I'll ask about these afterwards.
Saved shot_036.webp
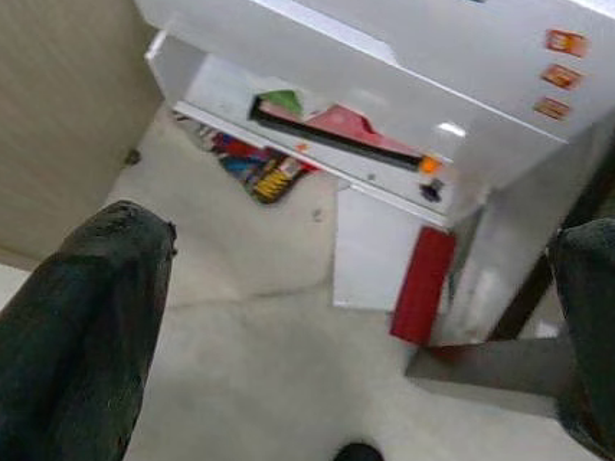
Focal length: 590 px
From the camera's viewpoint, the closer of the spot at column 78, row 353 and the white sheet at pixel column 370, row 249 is the spot at column 78, row 353.
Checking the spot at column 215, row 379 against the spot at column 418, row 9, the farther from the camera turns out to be the spot at column 215, row 379.
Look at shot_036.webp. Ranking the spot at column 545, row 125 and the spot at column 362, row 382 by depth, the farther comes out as the spot at column 362, row 382.
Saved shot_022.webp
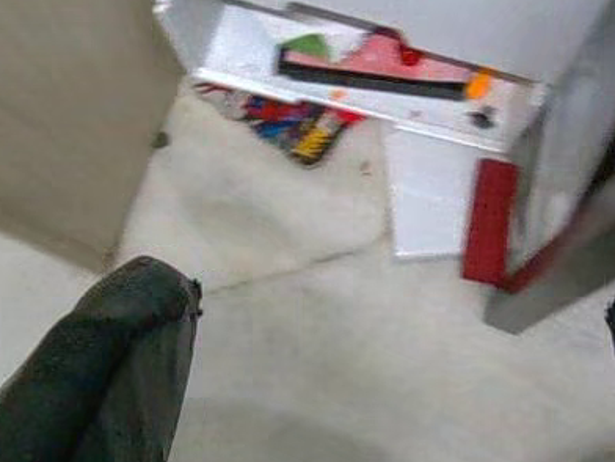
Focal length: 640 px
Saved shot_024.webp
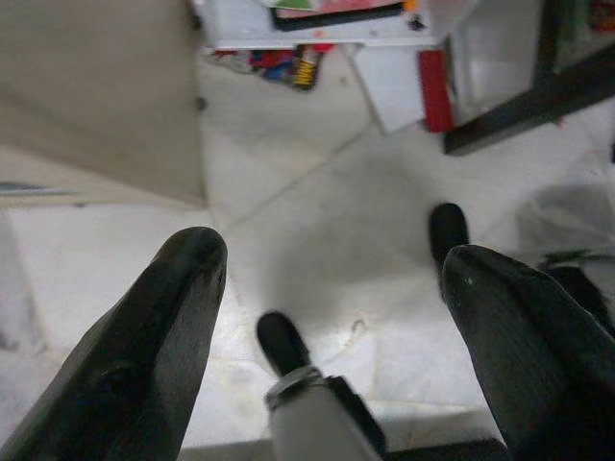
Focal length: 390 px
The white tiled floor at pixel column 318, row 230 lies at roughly 68.6 centimeters from the camera.
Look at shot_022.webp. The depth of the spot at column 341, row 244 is 74.3 centimeters.
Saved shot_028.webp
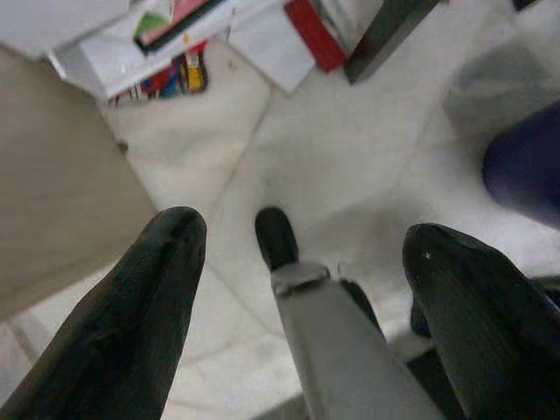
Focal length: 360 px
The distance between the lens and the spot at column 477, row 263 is 7.3 centimeters.
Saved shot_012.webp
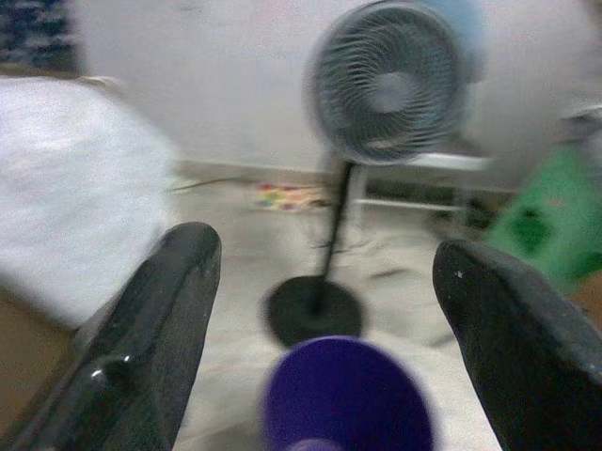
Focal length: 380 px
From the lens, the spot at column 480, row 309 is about 7.7 centimeters away.
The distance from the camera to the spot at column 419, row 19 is 59.1 centimeters.
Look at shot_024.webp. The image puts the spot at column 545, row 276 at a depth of 7.8 centimeters.
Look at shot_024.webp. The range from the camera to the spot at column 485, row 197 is 70.7 centimeters.
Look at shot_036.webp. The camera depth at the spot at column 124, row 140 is 71.6 centimeters.
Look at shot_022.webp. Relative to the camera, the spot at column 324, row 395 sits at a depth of 70.4 centimeters.
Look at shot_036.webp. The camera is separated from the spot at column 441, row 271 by 71.4 centimeters.
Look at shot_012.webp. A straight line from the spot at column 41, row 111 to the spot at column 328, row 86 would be 45.2 centimeters long.
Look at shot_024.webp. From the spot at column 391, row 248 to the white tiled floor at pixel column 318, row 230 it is 13.4 centimeters.
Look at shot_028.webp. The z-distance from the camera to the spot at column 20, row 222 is 32.0 centimeters.
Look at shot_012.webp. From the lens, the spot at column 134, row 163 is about 31.2 centimeters away.
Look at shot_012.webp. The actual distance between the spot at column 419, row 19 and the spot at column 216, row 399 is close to 85.3 centimeters.
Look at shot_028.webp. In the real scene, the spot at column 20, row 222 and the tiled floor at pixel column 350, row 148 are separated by 52.3 centimeters, point to point.
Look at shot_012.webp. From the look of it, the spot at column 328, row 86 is 62.5 centimeters from the camera.
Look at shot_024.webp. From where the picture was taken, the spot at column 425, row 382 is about 70.9 centimeters away.
